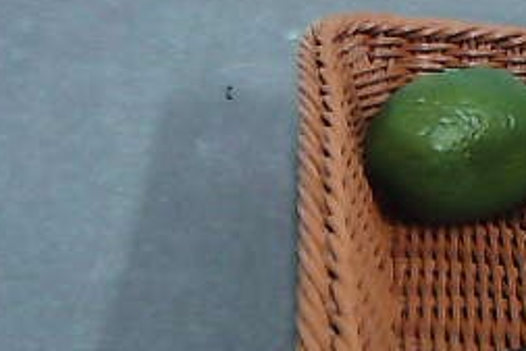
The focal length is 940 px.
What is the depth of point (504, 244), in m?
0.364
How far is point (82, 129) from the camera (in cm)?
41.5
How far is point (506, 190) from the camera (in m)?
0.351
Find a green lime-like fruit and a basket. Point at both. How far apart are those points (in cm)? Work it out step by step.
Green lime-like fruit: pixel (462, 140), depth ≈ 33.5 cm
Basket: pixel (402, 302), depth ≈ 32.3 cm
Gap in the image plane ≈ 6.1 cm
Depth gap = 33.5 - 32.3 = 1.2 cm
Straight-line distance = sqrt(gap in the image plane^2 + depth gap^2) = sqrt(6.1^2 + 1.2^2) = 6.2 cm
